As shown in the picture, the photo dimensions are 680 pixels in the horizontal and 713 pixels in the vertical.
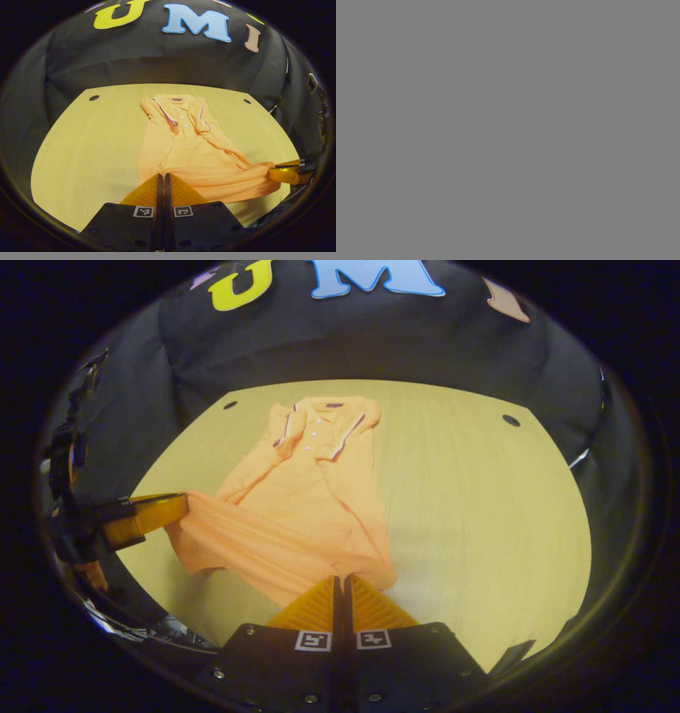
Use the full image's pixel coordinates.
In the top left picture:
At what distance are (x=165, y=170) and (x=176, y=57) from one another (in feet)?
1.972

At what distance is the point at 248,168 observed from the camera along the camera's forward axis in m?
0.230

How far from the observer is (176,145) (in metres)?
0.298

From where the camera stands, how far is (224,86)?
0.660 meters

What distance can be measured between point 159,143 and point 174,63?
1.669 ft

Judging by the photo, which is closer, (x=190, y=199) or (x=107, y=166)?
(x=190, y=199)

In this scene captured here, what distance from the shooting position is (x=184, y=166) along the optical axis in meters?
0.241

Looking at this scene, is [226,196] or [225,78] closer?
[226,196]

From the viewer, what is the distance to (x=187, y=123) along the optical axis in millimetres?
367

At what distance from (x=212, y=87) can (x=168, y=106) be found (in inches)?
16.40

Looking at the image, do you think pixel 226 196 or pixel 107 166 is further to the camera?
pixel 107 166

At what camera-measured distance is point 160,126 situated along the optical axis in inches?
13.45

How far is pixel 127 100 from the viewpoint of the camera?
18.62 inches

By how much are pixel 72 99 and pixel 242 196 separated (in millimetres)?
1091

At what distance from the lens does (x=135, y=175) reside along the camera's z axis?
224 millimetres

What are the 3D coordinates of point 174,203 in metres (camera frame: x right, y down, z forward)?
(0.007, 0.077, 0.077)

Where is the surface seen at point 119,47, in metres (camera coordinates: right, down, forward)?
(-0.260, -0.490, 0.424)
